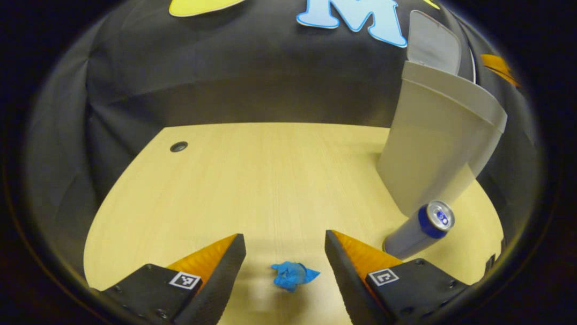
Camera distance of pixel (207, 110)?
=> 0.501 meters
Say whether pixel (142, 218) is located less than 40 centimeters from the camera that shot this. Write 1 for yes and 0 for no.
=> 1
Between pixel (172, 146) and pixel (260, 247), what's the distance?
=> 0.408 meters
